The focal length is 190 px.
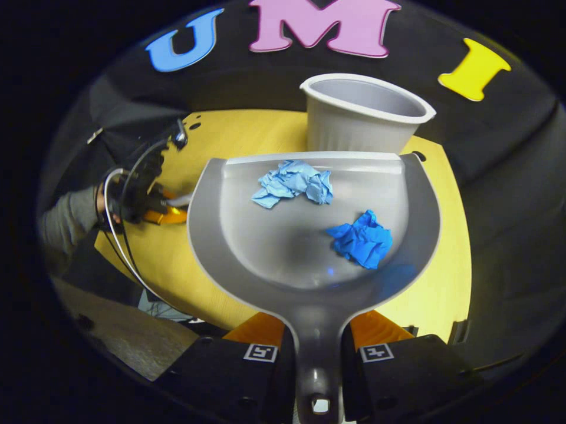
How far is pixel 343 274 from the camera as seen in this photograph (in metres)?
0.143

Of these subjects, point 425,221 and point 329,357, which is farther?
point 425,221

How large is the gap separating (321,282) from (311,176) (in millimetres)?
106

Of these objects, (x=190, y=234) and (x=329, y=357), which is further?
(x=190, y=234)

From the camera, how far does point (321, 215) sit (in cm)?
16.6

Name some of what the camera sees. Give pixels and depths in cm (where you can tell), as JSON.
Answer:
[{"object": "white ribbed garbage bin", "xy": [366, 115]}, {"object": "light blue paper wad", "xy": [292, 181], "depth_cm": 17.2}, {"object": "yellow desktop", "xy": [444, 277], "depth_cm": 23.0}, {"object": "darker blue wad", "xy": [362, 239], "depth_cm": 14.3}]

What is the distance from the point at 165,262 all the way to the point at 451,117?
813mm

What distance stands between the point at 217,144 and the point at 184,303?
41.9cm

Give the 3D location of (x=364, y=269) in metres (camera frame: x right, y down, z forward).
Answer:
(0.066, 0.055, 0.140)

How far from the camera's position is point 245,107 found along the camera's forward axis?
548 mm

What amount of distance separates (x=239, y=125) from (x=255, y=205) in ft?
1.420

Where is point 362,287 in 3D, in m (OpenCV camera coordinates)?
(0.060, 0.067, 0.126)

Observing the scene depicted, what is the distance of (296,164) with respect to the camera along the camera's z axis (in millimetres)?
173

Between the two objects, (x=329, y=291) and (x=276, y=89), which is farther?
(x=276, y=89)

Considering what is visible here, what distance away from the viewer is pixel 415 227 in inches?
5.13

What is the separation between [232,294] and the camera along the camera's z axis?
114 mm

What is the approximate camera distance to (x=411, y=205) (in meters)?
0.143

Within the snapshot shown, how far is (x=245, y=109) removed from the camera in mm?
551
